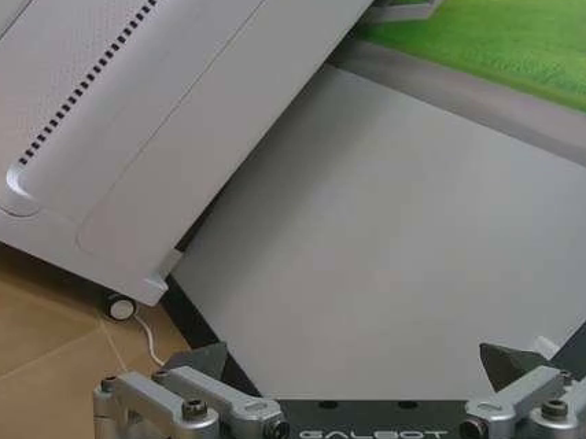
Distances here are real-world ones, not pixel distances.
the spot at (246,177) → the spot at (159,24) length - 0.534 m
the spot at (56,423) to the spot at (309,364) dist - 0.434 m
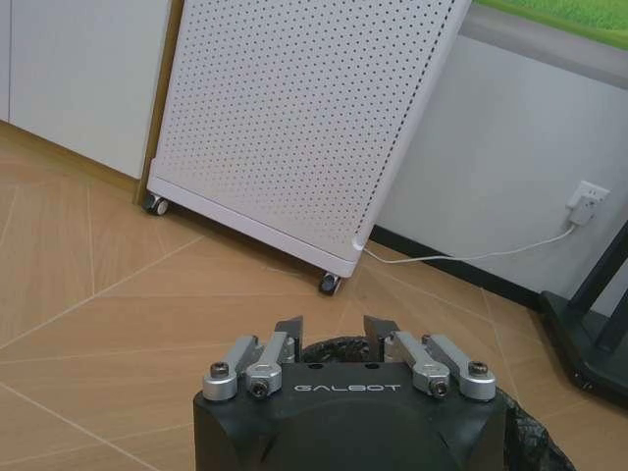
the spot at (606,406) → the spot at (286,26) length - 1.110 m
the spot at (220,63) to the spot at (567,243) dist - 1.134 m
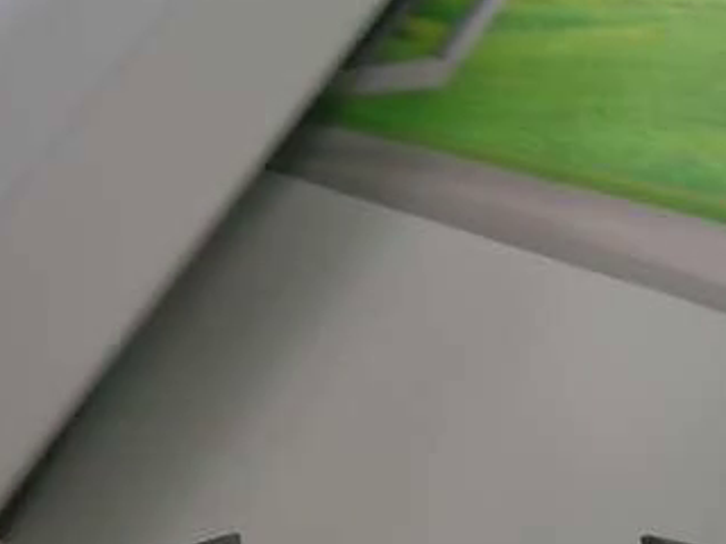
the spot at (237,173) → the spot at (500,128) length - 0.341 m
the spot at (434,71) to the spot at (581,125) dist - 0.252 m
